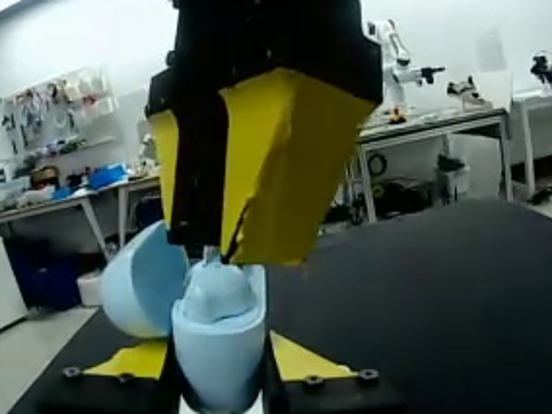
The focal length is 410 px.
- What's the distance from my viewpoint to the spot at pixel (121,292)? Report lengths in metres.
- Approximately 0.09 metres.
- What's the distance from my viewpoint to the spot at pixel (4,360)? Report lengths in metres.
- Approximately 1.86 metres.
- What's the distance from my viewpoint to the spot at pixel (150,69)? Report lengths in metres.
- Approximately 2.97 metres.
- What's the distance from my viewpoint to the spot at pixel (6,234)? Report lengths in metres.
- Approximately 2.94 metres.
- What's the distance from my viewpoint to the spot at pixel (39,82)? Report lengths in metres.
- Approximately 2.99 metres.
